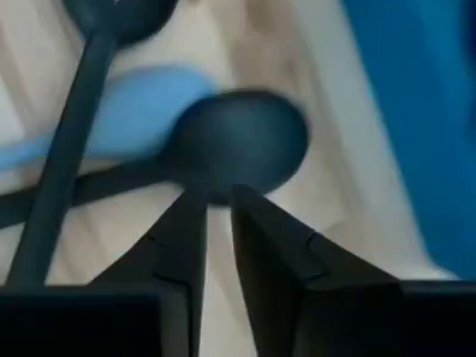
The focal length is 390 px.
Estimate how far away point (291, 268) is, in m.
0.065
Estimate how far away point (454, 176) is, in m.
0.230
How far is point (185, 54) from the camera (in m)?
0.248
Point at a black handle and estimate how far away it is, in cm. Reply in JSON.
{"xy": [30, 265], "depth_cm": 20.7}
